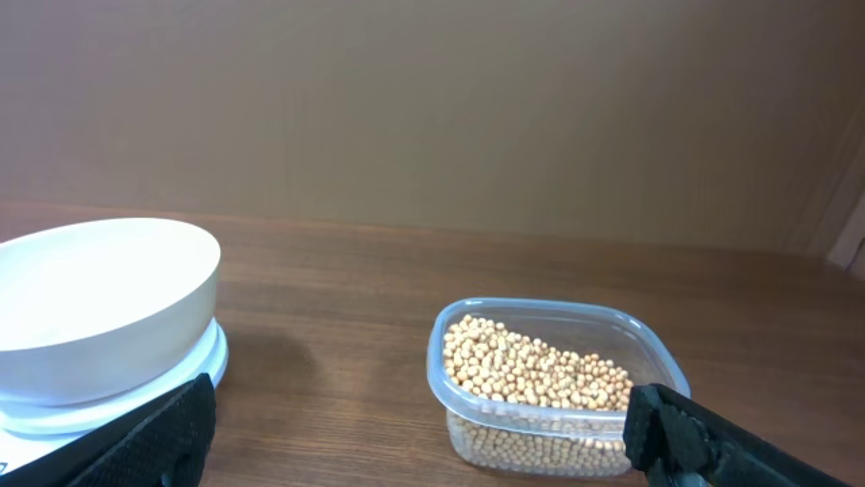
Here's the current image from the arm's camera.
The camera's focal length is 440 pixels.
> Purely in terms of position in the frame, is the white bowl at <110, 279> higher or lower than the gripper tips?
higher
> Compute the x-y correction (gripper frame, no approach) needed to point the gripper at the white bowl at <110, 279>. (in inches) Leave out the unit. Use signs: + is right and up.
[-10.5, -4.2]
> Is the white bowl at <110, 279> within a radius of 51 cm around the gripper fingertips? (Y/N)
Y
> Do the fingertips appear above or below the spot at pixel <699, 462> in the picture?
above
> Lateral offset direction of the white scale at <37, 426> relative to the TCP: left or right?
left
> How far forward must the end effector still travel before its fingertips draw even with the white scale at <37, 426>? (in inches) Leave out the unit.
4.6
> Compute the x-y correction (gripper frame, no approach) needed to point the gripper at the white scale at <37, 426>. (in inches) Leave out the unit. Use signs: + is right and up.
[-9.2, -5.3]
